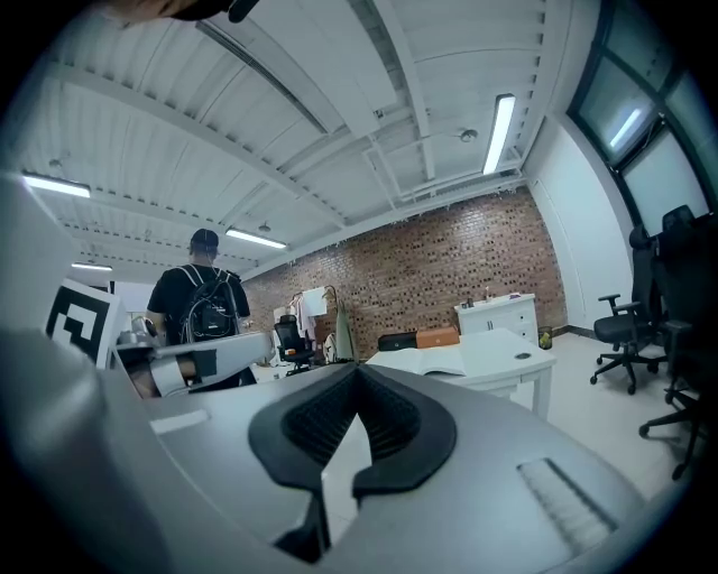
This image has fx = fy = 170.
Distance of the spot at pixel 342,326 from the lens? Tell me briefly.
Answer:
Along the camera's viewing axis, the spot at pixel 342,326 is 2561 millimetres out.
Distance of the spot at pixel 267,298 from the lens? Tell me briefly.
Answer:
Along the camera's viewing axis, the spot at pixel 267,298 is 4006 millimetres out.
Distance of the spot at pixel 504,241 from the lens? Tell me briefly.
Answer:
Along the camera's viewing axis, the spot at pixel 504,241 is 2001 millimetres out.
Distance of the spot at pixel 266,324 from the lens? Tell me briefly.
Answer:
Along the camera's viewing axis, the spot at pixel 266,324 is 3975 millimetres out.
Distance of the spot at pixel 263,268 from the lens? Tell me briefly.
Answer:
Along the camera's viewing axis, the spot at pixel 263,268 is 4168 millimetres out.
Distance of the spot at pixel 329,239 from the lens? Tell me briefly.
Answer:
Along the camera's viewing axis, the spot at pixel 329,239 is 3274 millimetres out.
